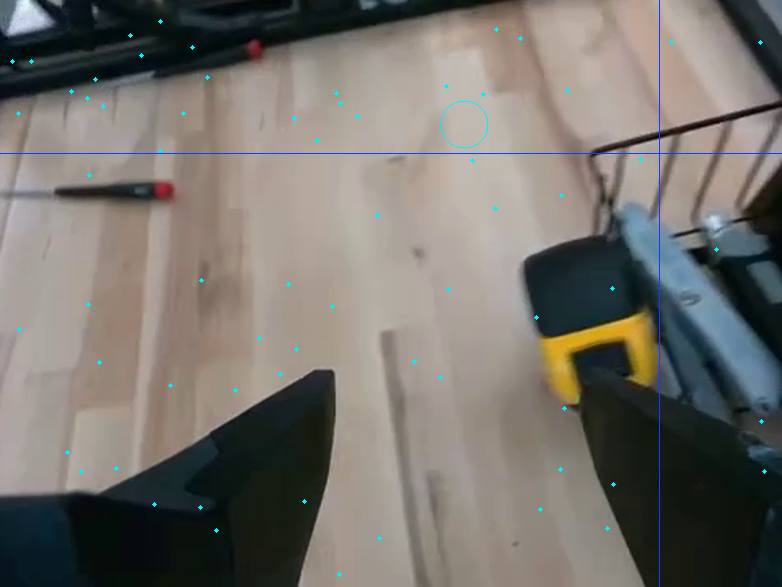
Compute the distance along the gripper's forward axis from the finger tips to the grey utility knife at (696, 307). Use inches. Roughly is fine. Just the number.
7
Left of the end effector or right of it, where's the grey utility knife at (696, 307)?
right
